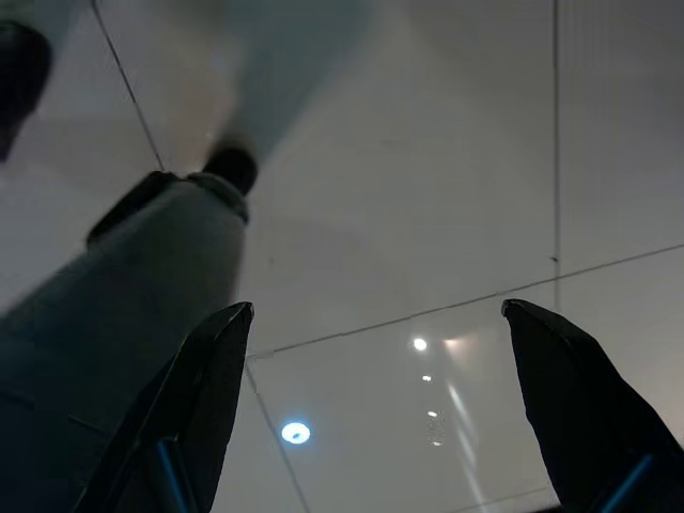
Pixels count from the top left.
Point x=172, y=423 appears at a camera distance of 6.9 centimetres.
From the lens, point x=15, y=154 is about 59.3 centimetres away.
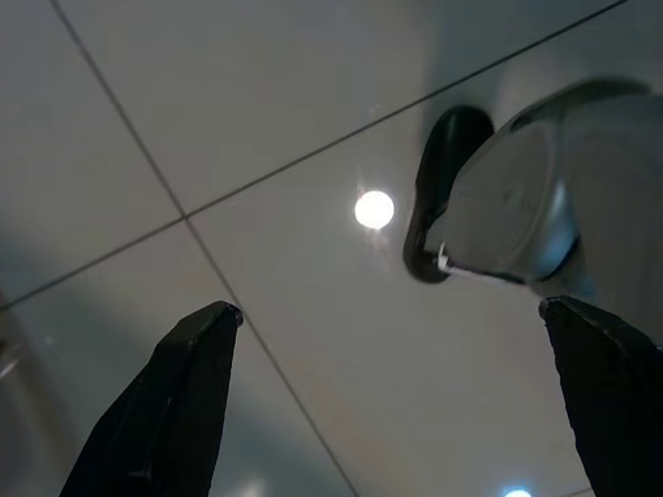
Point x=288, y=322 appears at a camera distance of 71.3 centimetres.
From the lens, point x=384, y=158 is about 62.6 centimetres away.
